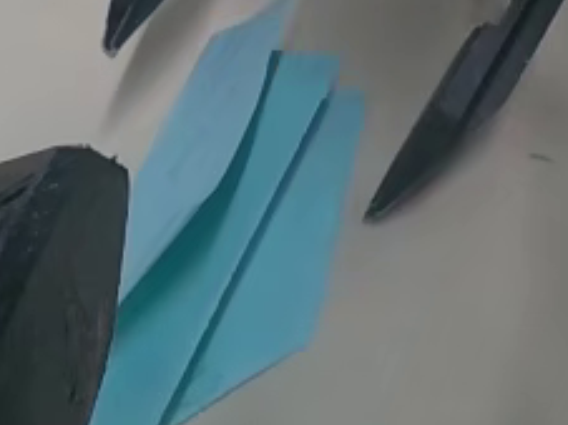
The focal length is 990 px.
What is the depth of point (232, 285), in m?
0.221
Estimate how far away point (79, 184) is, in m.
0.084
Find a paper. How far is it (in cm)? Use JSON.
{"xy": [267, 318], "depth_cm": 21.5}
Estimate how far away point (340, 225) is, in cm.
23.0
